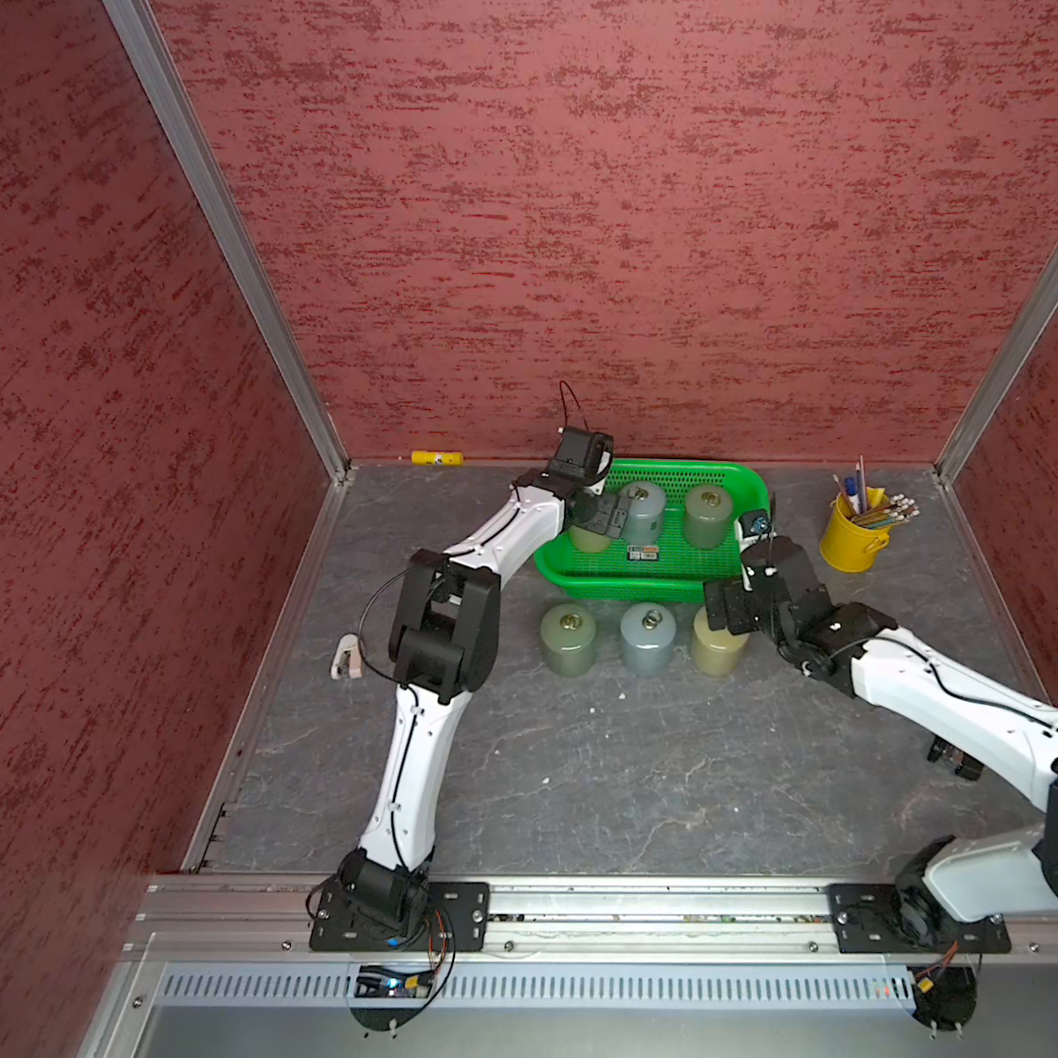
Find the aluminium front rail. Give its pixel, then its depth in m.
(545, 948), 0.744 m
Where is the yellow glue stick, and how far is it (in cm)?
(442, 458), 124.6 cm
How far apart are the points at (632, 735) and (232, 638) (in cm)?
60.5
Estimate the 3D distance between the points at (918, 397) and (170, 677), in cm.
123.6
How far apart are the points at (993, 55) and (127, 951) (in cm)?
146.0
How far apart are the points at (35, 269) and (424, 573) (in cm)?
47.7
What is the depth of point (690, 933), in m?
0.747
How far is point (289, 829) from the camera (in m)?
0.817
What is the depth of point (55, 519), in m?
0.639
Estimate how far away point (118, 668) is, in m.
0.720
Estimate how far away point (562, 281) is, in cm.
96.7
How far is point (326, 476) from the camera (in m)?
1.256
